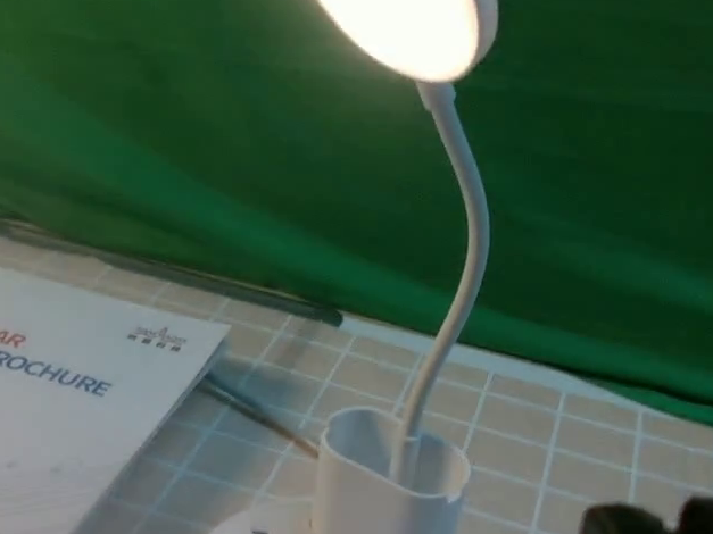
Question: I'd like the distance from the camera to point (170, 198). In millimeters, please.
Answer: approx. 717 mm

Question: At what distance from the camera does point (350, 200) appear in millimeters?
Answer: approx. 695 mm

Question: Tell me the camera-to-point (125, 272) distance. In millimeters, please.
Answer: approx. 726 mm

